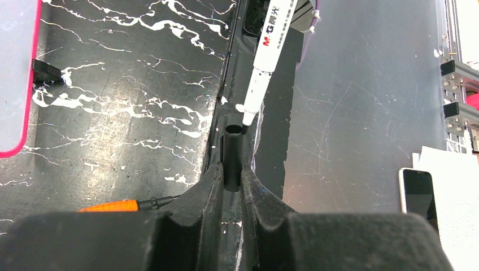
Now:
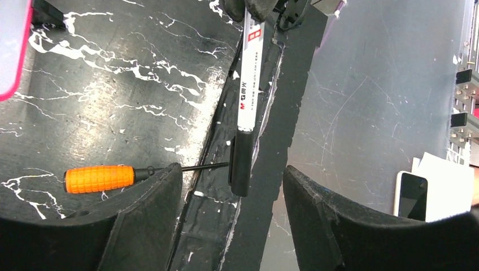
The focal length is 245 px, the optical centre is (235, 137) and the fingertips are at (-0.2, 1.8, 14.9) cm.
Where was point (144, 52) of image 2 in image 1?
[136, 92]
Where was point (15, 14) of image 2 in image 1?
[19, 77]
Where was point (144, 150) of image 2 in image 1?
[146, 182]
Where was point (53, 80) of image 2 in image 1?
[56, 130]
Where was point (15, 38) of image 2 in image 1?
[20, 98]
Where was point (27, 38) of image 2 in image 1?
[31, 96]
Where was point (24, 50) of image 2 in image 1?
[28, 107]
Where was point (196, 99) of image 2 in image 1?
[189, 127]
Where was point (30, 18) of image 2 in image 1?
[32, 79]
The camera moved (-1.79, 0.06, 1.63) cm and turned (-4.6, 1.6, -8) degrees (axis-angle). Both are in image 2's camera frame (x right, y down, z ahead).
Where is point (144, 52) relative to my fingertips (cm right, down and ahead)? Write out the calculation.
Match in image 1: (136, 92)
Lens distortion: small
Without the rotation = (136, 92) rotated by (4.6, -1.6, 8) degrees = (135, 56)
Parallax in x = 135 - 144 = -9 px, too small to triangulate
Depth by eye ≈ 29.8 cm
Right of the camera = (x - centre x) · depth / focal length = (144 - 235) · 29.8 / 245 = -11.1 cm
Down from the camera = (y - centre y) · depth / focal length = (52 - 137) · 29.8 / 245 = -10.3 cm
From the fingertips = (right, down, depth) - fingertips = (-11.1, -10.3, 29.8) - (-0.2, 1.8, 14.9) = (-10.9, -12.1, 14.9) cm
If I closed now, would that point be between the fingertips? no
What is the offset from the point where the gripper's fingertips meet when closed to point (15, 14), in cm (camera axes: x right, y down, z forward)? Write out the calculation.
Match in image 1: (19, 77)
Lens distortion: small
Without the rotation = (19, 77) rotated by (4.6, -1.6, 8) degrees = (13, 22)
Parallax in y = 22 - 14 = 8 px, too small to triangulate
Depth by eye ≈ 22.5 cm
Right of the camera ≈ -20.4 cm
Down from the camera ≈ -11.5 cm
From the fingertips = (right, down, depth) - fingertips = (-20.4, -11.5, 22.5) - (-0.2, 1.8, 14.9) = (-20.2, -13.3, 7.6) cm
If I closed now, would that point be between the fingertips? no
